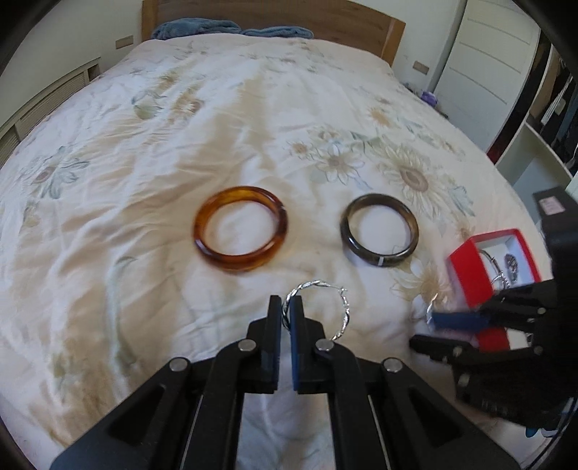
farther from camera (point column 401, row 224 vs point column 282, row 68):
point column 282, row 68
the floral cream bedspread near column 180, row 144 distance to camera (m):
0.185
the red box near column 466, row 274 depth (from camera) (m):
0.172
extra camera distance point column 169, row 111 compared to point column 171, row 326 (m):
0.138
